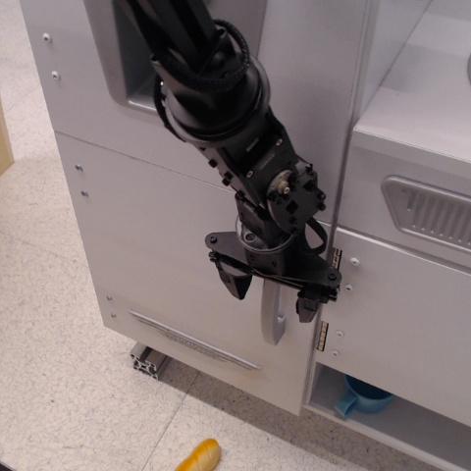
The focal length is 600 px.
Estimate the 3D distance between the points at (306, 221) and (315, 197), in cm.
1.9
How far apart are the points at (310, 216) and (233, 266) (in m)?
0.095
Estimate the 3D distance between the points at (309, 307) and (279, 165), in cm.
16.0
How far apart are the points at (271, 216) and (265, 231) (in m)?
0.015
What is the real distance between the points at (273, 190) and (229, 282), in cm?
15.5
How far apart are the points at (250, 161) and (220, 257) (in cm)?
16.0
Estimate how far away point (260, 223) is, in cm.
36.1
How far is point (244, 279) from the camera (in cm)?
48.1
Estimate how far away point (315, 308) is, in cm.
43.4
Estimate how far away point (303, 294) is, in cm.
42.7
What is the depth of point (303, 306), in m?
0.441
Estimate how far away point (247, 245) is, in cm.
38.3
